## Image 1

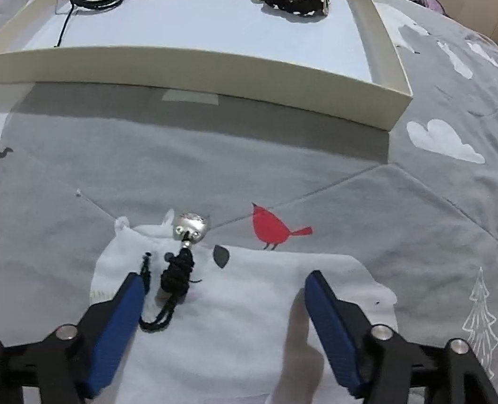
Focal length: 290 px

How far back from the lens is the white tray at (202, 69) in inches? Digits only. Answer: 6.0
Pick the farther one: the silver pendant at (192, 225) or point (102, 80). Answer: point (102, 80)
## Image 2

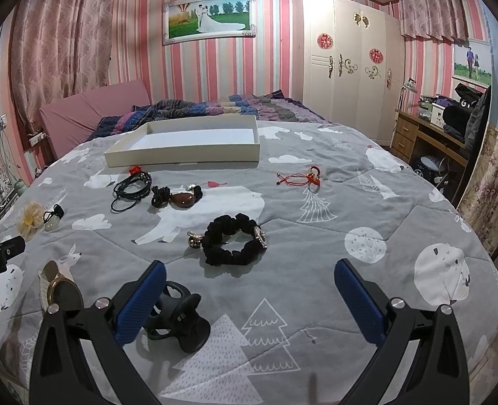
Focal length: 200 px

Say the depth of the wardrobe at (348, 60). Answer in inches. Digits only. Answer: 73.2
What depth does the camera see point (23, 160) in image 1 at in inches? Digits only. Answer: 5.5
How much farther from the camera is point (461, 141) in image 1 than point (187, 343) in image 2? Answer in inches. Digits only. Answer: 2.9
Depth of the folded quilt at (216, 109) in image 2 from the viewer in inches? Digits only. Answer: 66.7
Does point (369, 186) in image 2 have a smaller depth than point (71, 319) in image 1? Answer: no
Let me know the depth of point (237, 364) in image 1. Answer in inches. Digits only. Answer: 4.3
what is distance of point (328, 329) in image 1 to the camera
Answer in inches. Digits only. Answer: 3.6
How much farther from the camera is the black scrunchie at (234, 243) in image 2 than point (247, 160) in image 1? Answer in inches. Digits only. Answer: 2.2
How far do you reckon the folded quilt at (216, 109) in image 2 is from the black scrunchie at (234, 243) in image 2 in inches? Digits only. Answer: 68.9
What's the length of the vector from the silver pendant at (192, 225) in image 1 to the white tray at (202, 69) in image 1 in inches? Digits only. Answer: 3.5
